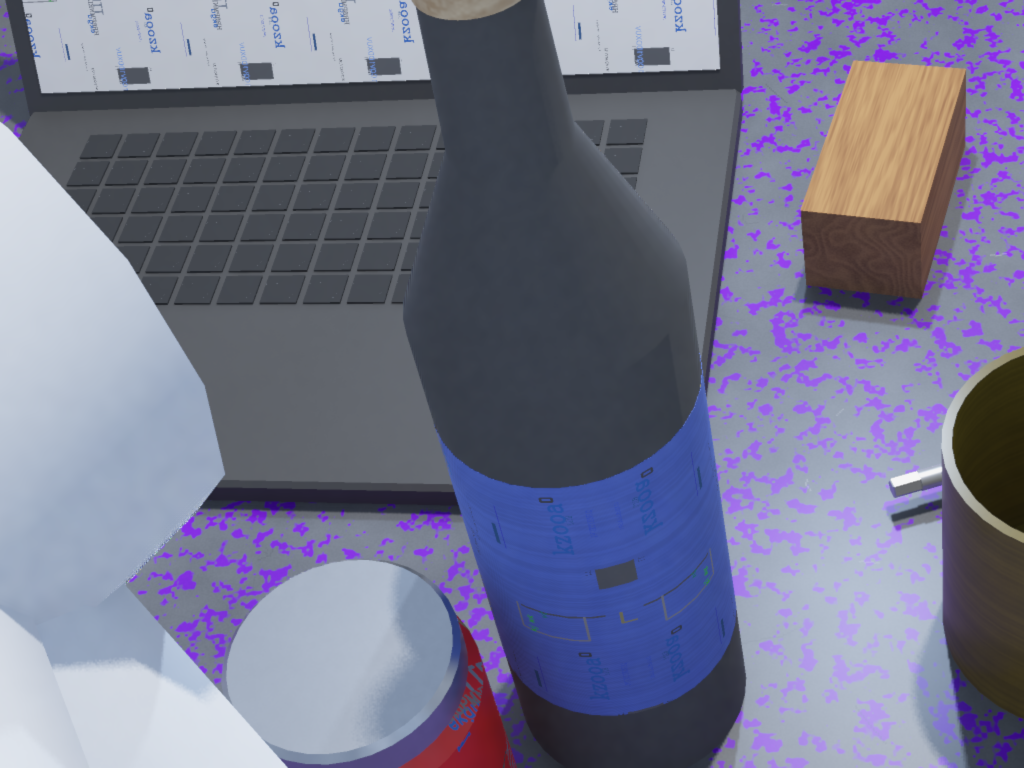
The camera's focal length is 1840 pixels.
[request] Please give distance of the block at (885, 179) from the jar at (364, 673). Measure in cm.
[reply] 30.7 centimeters.
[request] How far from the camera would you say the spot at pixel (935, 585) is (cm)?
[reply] 62.2 centimeters.
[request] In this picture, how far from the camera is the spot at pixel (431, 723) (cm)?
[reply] 50.8 centimeters.
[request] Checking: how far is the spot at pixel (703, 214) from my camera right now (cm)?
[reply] 75.0 centimeters.
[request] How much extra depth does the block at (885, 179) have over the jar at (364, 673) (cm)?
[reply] 18.7 centimeters.
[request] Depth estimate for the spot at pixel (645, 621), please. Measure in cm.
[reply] 53.0 centimeters.
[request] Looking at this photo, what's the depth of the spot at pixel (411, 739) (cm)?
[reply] 50.5 centimeters.
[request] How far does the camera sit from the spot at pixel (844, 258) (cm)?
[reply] 71.1 centimeters.
